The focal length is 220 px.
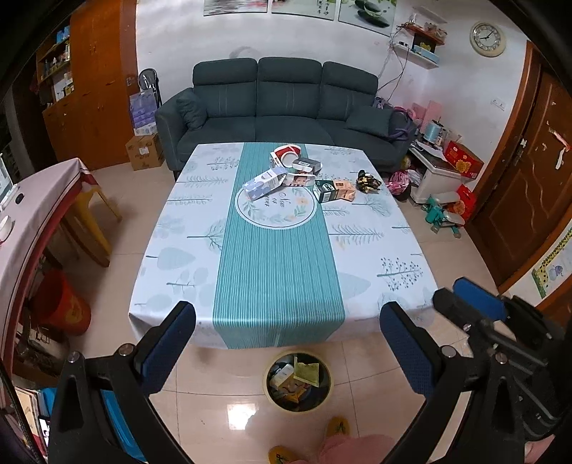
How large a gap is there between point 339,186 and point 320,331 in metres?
0.362

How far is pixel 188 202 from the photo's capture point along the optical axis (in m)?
0.520

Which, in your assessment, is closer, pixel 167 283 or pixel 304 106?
pixel 167 283

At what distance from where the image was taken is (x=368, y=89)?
5.372 feet

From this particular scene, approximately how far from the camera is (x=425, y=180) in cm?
150.4

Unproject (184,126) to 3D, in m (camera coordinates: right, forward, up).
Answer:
(-0.769, 1.393, 0.890)

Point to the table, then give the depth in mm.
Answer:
(279,271), 413 mm

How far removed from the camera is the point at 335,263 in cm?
43.4

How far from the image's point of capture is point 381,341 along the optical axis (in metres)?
0.953

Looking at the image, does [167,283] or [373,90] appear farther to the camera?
[373,90]

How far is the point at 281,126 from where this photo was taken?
1.585 m

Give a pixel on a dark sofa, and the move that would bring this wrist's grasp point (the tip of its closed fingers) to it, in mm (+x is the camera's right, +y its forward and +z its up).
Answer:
(286, 103), offset (14, 1546, 1263)

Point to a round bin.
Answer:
(269, 387)

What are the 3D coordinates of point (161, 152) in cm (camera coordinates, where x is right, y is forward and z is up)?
(-118.6, 174.2, 86.2)

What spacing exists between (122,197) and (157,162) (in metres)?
0.491

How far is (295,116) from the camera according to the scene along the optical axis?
176.9cm

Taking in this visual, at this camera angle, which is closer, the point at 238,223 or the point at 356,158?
the point at 238,223

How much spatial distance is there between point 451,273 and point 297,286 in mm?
1464

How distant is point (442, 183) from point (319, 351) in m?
1.646

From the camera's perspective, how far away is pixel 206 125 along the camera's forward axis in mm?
1514

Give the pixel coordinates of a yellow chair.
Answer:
(89,214)

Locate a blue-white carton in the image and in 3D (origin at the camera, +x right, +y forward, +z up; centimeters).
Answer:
[265, 183], at (-4.8, 51.5, 14.0)

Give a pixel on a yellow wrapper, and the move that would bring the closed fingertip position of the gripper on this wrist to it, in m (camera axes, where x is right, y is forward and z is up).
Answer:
(306, 371), offset (0.084, 0.599, -0.458)
